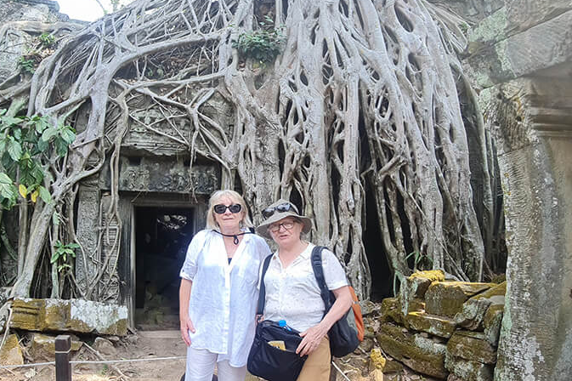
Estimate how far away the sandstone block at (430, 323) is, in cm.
311.1
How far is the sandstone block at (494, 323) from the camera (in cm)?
263.3
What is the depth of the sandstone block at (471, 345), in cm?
274.8
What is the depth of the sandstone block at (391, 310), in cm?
363.7
